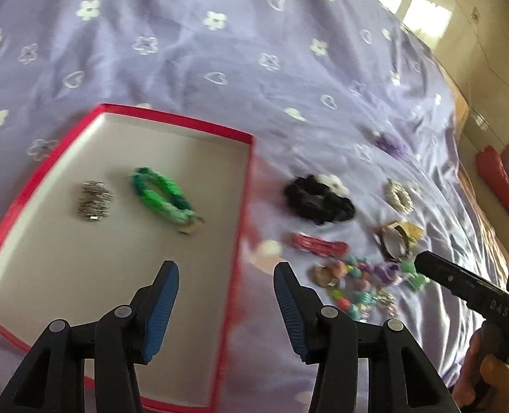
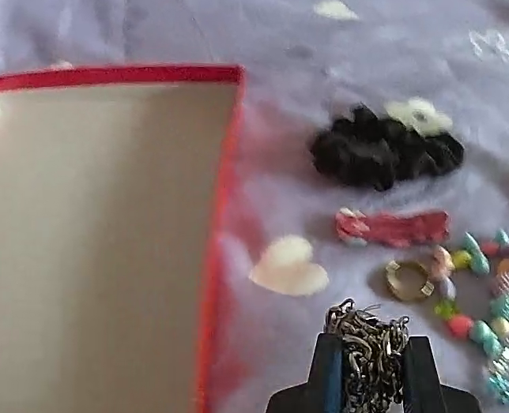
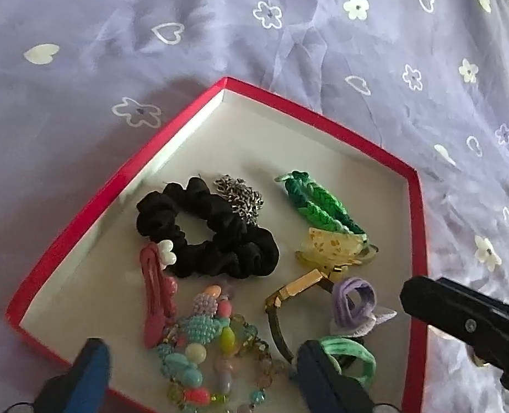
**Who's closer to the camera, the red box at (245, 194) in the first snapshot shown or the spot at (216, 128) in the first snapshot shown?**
The red box at (245, 194) in the first snapshot shown sits closer.

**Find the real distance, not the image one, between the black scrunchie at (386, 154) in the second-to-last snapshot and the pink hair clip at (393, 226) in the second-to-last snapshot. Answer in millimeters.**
About 47 mm, straight-line.

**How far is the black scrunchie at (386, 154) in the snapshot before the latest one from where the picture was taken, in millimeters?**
Its depth is about 269 mm.

